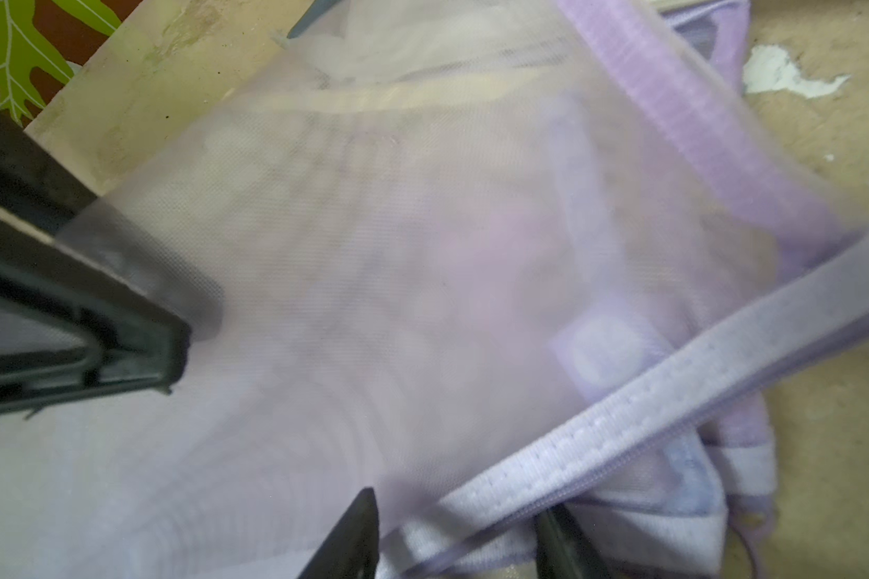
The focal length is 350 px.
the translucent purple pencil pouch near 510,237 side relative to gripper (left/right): right
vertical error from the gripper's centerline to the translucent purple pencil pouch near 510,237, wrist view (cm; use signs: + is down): -6
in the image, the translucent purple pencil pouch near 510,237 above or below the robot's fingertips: above
